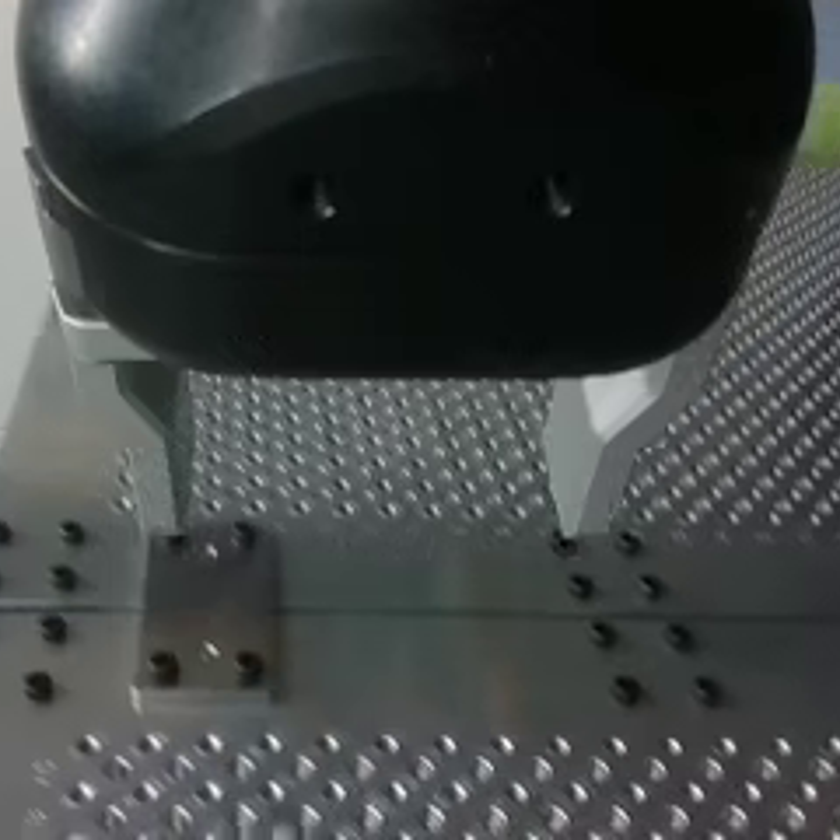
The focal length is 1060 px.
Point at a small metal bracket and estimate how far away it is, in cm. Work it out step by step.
Location: (208, 638)
Edges: (145, 616), (274, 616)
Size in pixels = 274 - 145 = 129 px
Real size: about 4.9 cm
Distance = focal length * real size / size in pixels = 1060 * 4.9 / 129 = 40.3 cm
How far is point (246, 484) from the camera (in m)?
0.49
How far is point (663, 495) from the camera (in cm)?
50.9
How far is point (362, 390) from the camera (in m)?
0.58
